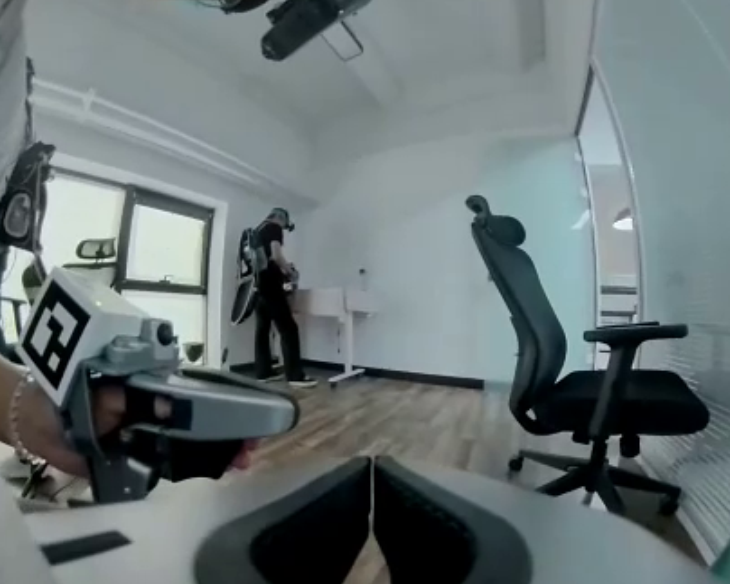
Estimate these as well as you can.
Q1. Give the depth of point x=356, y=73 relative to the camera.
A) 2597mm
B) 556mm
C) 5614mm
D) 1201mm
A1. A)

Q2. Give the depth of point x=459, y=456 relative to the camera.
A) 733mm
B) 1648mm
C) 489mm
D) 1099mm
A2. D)

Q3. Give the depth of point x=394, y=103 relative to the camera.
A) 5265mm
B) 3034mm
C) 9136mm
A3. B)

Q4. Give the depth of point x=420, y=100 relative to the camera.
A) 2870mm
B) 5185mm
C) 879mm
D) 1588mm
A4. A)

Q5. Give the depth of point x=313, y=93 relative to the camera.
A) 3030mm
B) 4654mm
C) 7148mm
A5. A)

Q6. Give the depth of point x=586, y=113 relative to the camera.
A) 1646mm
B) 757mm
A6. A)

